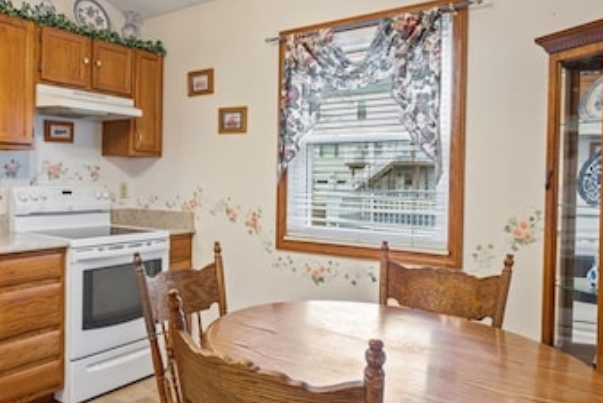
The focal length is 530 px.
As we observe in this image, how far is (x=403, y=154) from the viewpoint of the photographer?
301 cm

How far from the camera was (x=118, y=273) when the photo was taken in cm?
302

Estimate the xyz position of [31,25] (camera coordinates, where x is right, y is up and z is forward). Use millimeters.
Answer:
(-1572, 1027, 2818)

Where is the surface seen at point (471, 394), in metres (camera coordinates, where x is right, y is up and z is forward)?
(0.37, -0.44, 1.34)

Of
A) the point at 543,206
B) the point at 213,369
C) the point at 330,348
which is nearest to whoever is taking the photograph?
the point at 213,369

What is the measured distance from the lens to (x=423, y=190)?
2.96m

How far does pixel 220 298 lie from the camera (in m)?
2.15

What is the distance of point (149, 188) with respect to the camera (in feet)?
12.7

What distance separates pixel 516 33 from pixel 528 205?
2.61 feet

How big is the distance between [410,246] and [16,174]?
2417 mm

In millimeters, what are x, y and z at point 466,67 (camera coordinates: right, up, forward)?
(771, 660, 2791)

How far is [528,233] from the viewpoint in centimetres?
270

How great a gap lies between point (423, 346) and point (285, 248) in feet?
5.64

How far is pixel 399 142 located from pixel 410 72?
14.6 inches

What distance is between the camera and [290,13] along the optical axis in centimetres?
328

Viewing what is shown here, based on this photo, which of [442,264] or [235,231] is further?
[235,231]

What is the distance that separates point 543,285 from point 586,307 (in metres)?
0.16

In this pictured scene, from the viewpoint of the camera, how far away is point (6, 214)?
3.06 meters

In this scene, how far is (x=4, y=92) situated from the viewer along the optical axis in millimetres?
2694

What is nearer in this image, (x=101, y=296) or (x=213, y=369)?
(x=213, y=369)

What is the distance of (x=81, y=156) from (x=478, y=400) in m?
3.11

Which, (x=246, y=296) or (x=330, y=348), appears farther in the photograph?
(x=246, y=296)

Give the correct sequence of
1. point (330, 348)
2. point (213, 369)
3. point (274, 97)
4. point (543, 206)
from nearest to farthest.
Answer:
1. point (213, 369)
2. point (330, 348)
3. point (543, 206)
4. point (274, 97)
